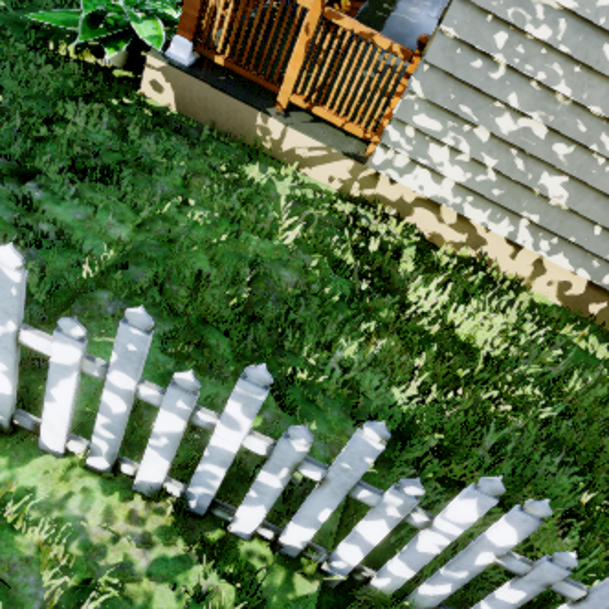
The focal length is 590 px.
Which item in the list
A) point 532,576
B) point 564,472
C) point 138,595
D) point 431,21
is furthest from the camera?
point 431,21

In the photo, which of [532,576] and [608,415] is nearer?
[532,576]

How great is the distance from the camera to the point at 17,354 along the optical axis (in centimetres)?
247

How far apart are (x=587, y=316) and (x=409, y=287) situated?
1.96 meters

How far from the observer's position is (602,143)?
4.01 metres

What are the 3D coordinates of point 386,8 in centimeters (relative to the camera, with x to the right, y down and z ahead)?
(117, -420, 784)

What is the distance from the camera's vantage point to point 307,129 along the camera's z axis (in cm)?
480

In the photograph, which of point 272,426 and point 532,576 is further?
point 272,426

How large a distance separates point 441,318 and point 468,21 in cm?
216

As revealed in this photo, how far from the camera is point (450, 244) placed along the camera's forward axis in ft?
16.4

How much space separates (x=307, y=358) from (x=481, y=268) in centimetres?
209

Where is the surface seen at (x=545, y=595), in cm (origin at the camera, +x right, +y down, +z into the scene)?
(132, 155, 320)

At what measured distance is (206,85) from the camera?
4.77 m

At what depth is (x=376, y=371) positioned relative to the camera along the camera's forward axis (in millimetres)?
3698

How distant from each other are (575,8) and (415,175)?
5.53 ft

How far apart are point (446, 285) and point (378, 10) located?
195 inches

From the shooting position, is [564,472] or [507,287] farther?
[507,287]

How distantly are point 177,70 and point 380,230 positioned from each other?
6.90 ft

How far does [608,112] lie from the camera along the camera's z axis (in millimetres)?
3858

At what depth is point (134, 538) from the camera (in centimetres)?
254

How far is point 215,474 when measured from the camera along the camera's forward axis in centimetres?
258

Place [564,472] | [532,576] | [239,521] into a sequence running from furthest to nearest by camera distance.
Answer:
[564,472]
[239,521]
[532,576]

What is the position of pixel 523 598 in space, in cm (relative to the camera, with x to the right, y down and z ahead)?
(94, 123, 250)
